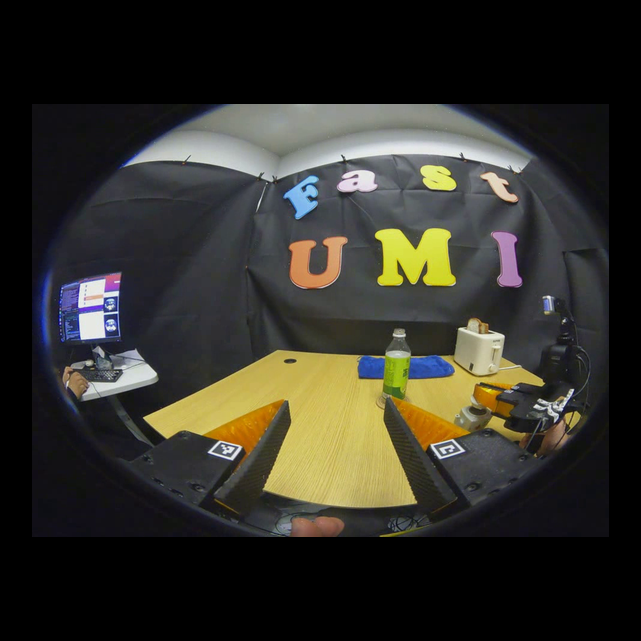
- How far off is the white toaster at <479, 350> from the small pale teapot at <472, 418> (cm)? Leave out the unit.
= 37.3
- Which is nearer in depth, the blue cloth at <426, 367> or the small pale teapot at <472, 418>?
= small pale teapot
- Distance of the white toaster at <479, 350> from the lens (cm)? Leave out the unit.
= 45.2
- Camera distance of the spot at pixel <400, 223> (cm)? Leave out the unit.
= 71.1
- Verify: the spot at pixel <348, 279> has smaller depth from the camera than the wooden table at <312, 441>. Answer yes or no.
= no
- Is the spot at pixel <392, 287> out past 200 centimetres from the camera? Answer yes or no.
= no
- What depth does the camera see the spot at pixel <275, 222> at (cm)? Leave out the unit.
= 97.1
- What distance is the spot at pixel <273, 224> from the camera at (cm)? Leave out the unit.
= 97.6
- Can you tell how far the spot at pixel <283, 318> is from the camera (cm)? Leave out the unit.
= 93.9
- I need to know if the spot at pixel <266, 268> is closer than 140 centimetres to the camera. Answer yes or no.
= yes
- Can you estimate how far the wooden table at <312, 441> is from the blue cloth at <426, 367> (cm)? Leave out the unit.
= 47.6
